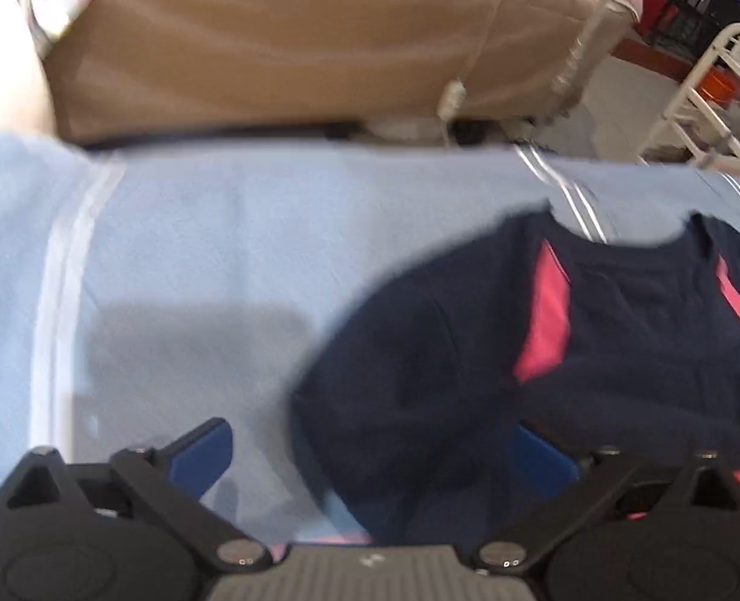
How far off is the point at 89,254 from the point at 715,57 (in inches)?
50.17

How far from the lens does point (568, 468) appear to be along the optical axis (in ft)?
0.305

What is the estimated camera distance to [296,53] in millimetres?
809

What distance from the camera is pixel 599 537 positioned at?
5.7 cm

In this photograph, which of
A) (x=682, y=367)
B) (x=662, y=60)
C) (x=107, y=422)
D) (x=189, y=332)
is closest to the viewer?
(x=107, y=422)

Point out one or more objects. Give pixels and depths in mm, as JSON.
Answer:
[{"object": "brown-covered couch", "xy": [277, 38], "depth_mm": 767}, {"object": "T-shirt", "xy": [606, 350], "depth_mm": 232}]

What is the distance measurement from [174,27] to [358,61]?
389mm

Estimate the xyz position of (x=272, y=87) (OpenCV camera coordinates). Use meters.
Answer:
(-0.211, -0.463, 0.878)

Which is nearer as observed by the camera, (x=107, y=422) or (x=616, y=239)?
(x=107, y=422)

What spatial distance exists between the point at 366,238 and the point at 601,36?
1054mm

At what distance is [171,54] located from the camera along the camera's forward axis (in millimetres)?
735

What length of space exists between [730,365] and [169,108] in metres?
1.049

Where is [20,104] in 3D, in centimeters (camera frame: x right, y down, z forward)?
(-47.3, -26.9, 42.1)

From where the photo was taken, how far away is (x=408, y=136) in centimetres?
116.0

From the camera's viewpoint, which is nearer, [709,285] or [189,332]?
[189,332]

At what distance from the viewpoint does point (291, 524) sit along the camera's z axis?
17.2cm

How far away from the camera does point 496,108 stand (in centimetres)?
104.7

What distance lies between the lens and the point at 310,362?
0.202 m
